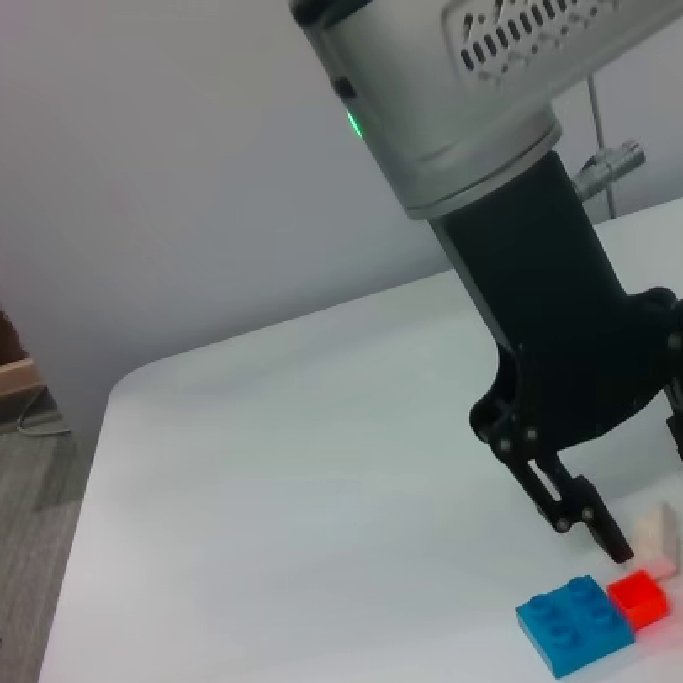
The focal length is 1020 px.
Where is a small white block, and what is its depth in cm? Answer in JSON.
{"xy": [656, 539], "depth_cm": 38.7}
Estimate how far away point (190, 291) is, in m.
0.670
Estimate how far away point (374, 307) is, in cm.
64.8
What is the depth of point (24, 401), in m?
2.482
